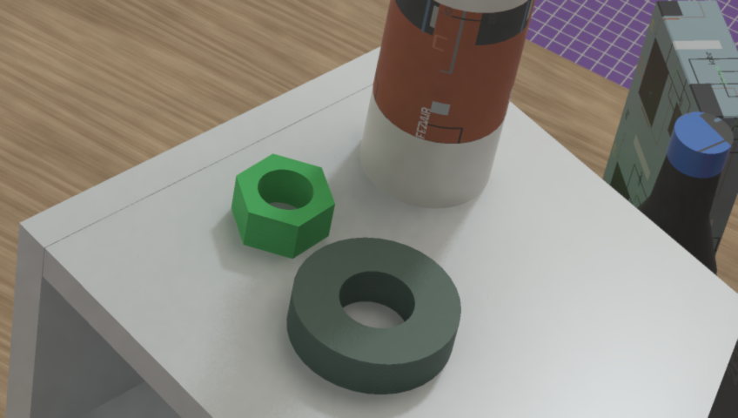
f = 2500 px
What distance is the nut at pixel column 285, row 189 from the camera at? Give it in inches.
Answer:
42.9 inches
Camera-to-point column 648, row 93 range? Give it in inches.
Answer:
55.1 inches
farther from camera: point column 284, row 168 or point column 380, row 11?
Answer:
Point column 380, row 11
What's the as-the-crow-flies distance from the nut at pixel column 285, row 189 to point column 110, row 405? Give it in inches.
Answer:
6.1 inches
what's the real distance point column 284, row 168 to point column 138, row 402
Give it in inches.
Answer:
6.3 inches
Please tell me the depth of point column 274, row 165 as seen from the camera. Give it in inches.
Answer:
42.6 inches
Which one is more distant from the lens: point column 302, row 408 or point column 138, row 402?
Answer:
Point column 138, row 402
